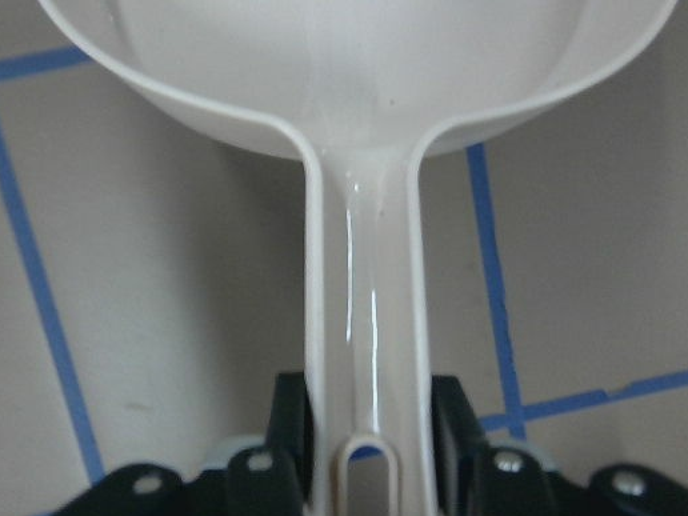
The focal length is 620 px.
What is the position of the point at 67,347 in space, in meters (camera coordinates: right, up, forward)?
(-0.142, -0.046, 0.312)

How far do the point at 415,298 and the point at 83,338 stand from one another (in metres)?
0.224

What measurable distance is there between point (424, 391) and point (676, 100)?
0.910 ft

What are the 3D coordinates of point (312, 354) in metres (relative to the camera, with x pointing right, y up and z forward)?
(-0.007, -0.022, 0.143)

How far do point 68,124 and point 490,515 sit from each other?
27.6 centimetres

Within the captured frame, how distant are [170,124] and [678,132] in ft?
0.881

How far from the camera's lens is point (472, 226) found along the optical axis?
0.330 metres

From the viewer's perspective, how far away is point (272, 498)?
96 millimetres

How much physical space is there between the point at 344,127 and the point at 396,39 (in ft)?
0.132

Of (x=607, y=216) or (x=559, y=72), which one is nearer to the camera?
(x=559, y=72)

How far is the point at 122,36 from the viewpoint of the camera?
200 mm

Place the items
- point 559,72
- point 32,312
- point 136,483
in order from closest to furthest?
point 136,483
point 559,72
point 32,312

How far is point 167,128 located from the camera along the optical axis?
0.991 feet

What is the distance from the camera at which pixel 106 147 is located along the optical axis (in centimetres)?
29.9

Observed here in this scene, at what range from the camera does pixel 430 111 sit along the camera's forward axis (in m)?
0.217

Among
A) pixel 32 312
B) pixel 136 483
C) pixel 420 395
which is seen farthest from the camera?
pixel 32 312

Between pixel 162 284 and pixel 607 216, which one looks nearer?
pixel 162 284

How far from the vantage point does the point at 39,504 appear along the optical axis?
0.320 meters

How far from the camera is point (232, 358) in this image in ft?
1.056

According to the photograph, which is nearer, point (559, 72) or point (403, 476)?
point (403, 476)

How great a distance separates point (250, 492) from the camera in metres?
0.098

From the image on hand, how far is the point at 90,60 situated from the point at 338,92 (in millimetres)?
150

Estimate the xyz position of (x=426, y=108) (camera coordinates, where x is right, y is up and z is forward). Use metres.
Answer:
(0.029, 0.052, 0.217)
